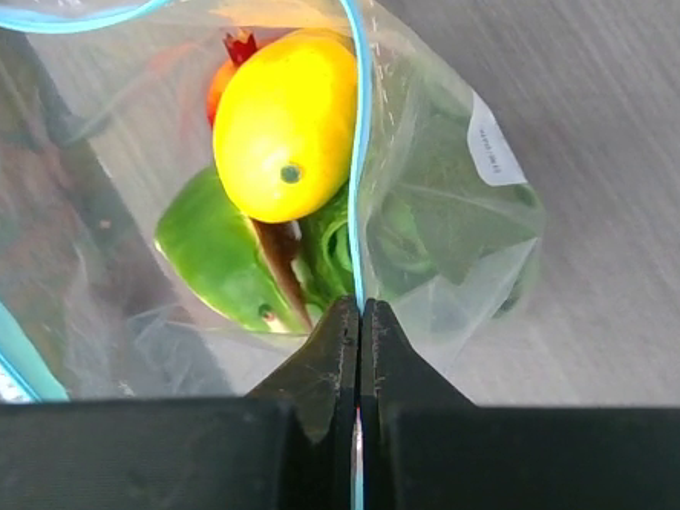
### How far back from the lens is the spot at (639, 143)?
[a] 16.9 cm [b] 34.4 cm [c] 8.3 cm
[b]

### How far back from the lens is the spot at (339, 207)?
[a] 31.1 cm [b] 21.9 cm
[b]

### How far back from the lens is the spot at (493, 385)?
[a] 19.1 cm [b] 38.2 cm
[b]

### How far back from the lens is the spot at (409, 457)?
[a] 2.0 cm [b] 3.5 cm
[b]

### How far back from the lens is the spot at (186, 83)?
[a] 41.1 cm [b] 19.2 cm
[a]

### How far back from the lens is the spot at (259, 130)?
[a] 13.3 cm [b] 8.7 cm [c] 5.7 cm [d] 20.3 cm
[d]

